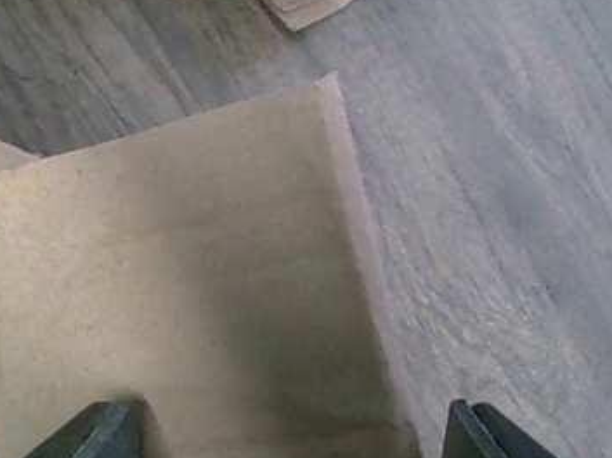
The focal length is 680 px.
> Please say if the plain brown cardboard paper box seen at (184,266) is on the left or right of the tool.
left
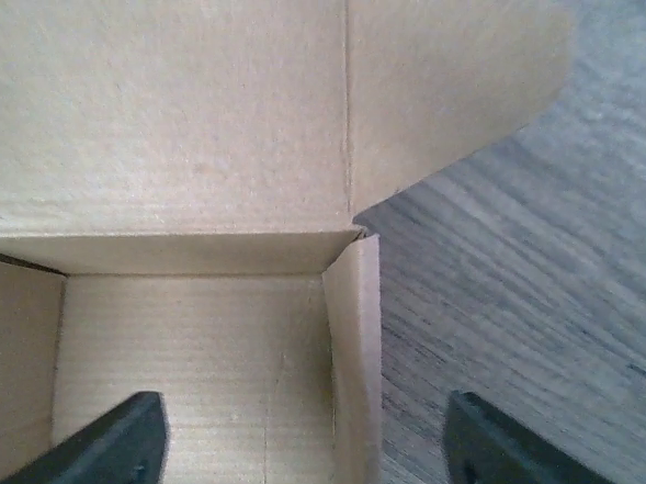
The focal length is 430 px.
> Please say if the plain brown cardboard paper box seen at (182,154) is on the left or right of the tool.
left
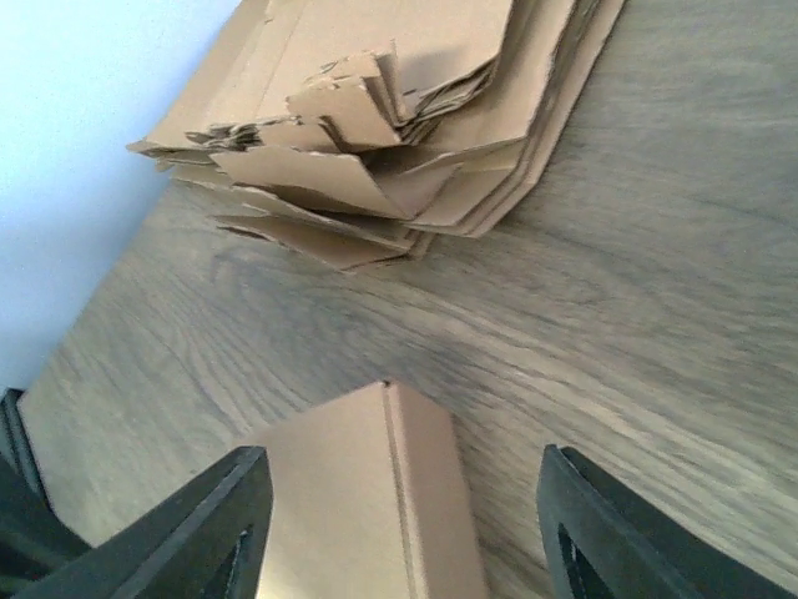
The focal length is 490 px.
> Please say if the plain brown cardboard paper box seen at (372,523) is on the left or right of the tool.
left
